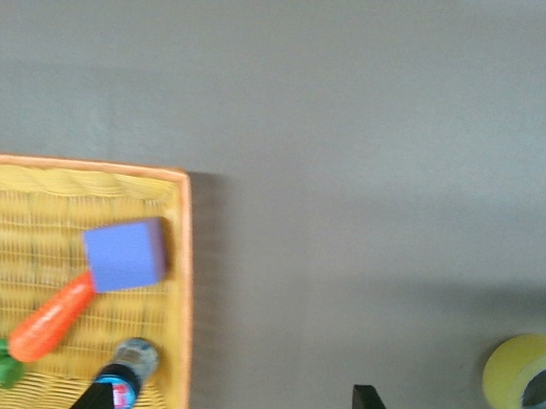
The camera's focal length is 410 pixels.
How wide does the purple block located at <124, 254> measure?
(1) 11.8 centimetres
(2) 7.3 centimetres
(2)
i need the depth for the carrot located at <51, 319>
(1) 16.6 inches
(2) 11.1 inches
(1)
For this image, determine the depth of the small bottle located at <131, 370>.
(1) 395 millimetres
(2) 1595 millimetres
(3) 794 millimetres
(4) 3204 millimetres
(1)
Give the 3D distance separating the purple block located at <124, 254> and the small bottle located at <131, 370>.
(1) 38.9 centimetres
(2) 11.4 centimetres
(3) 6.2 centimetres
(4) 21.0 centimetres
(2)
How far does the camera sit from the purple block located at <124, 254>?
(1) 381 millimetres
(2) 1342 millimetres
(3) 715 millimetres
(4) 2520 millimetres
(1)
